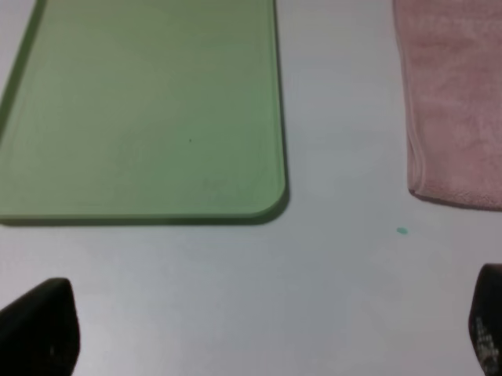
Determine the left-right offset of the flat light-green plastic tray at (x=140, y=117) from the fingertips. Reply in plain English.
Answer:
About 11.1 cm to the left.
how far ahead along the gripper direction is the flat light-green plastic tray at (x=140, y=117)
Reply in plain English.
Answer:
Looks like 34.7 cm.
